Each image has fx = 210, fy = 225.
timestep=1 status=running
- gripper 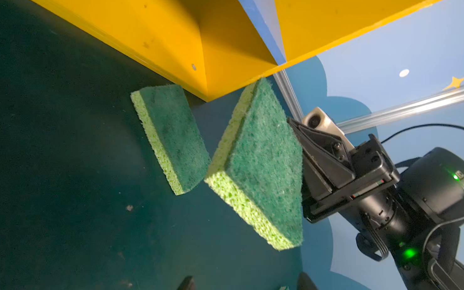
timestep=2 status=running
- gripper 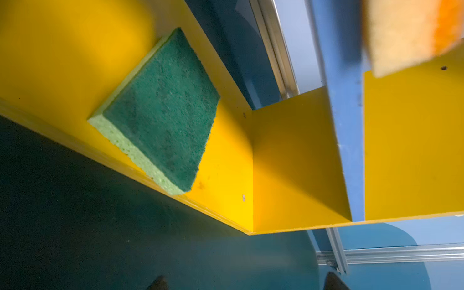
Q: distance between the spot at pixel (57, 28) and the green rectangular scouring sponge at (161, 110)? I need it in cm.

Approximately 6.1 centimetres

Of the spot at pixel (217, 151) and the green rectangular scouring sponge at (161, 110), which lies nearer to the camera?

The green rectangular scouring sponge at (161, 110)

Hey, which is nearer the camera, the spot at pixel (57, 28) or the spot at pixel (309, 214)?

The spot at pixel (57, 28)

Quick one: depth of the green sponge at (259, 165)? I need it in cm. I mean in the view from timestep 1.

Approximately 11.0 centimetres

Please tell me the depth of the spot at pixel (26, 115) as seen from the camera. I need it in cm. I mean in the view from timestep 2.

Approximately 10.2 centimetres

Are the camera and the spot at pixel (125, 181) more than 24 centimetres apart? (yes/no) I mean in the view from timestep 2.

No

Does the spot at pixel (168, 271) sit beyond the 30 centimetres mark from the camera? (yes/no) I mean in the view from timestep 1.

No

